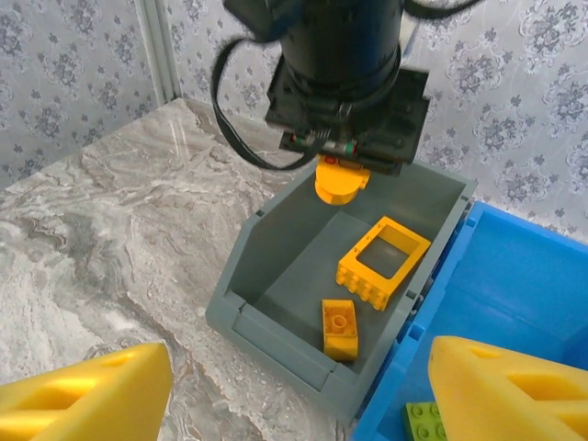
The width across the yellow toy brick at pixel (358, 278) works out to 62mm.
